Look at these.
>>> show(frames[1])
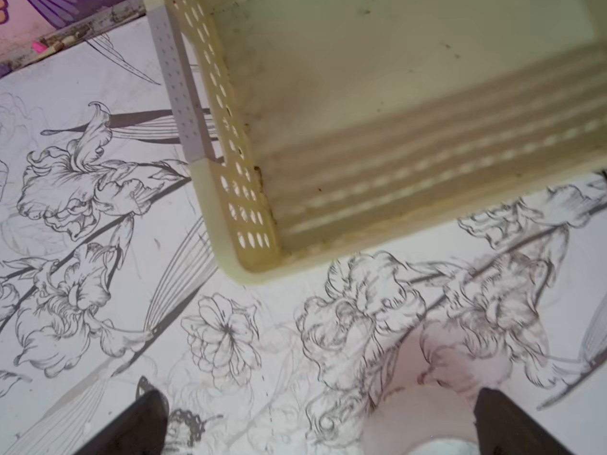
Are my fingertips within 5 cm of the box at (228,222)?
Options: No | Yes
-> No
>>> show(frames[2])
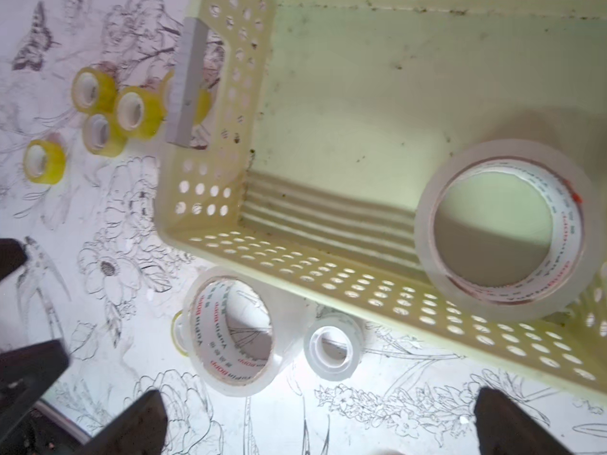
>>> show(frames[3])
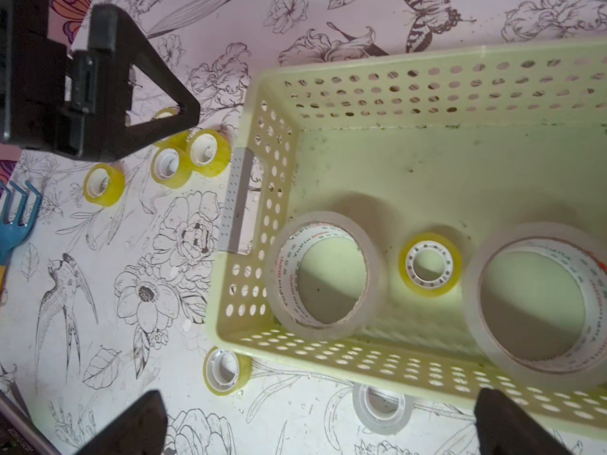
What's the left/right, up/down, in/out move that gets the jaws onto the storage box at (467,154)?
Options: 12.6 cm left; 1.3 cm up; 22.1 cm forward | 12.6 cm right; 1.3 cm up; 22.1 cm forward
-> 12.6 cm right; 1.3 cm up; 22.1 cm forward
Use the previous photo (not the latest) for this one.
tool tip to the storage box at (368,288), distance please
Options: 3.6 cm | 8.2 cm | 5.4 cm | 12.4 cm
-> 12.4 cm
